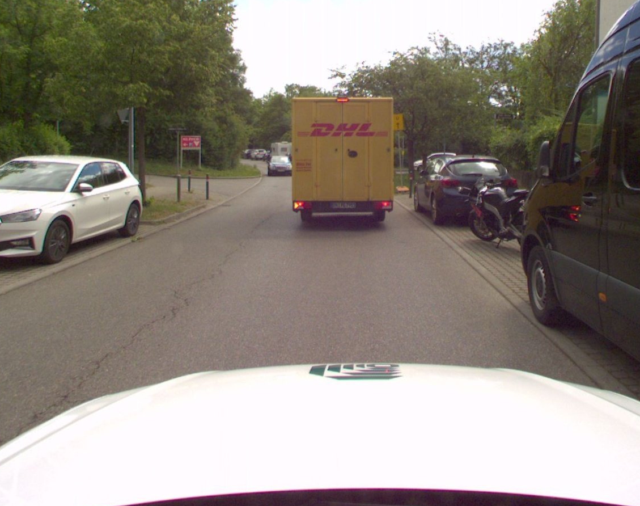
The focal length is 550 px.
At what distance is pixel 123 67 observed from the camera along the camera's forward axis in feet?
42.2

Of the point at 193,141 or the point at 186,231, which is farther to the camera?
the point at 193,141

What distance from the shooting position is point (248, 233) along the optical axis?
10.9 metres

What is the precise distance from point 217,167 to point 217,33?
24.2 meters

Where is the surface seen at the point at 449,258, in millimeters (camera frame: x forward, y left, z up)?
(8083, -1907, -56)

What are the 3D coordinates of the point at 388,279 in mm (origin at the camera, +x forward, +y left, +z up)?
(6849, -841, -298)

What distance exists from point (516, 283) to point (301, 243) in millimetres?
4099

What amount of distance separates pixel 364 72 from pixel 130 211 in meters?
15.2

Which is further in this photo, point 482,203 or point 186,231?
point 186,231

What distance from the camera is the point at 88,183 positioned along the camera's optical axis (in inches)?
353

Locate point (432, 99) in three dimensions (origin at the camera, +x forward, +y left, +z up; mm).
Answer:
(23440, -5012, 6704)

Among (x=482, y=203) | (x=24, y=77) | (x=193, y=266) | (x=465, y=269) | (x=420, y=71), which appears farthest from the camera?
(x=420, y=71)

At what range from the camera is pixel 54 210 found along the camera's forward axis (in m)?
7.85

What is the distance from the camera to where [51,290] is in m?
6.70

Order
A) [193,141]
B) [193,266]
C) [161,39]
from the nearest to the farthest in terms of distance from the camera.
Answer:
[193,266]
[161,39]
[193,141]

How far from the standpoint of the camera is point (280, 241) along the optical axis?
993cm

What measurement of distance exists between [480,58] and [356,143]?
4063 cm

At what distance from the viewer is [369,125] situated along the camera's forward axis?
10767 mm

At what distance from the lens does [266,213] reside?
14712 millimetres

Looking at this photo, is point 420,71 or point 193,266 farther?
point 420,71

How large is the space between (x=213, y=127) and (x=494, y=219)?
2892 cm

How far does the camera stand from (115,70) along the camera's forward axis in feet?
41.9

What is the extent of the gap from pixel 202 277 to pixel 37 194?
2913 mm
